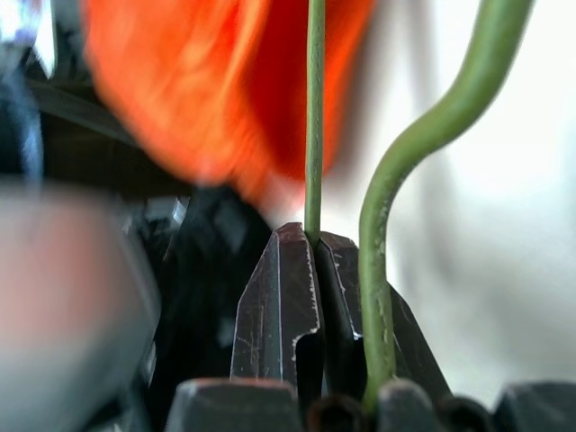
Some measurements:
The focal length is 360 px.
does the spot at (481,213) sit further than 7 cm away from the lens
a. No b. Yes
b.

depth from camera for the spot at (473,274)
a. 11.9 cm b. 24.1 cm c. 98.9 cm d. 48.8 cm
a.

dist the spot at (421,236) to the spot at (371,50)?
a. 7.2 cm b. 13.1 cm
a.

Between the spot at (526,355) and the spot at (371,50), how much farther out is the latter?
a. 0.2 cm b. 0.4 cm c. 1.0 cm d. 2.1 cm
d.

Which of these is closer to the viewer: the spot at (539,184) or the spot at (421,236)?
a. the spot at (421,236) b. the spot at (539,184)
b.

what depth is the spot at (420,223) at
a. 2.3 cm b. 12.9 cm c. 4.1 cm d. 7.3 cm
b.

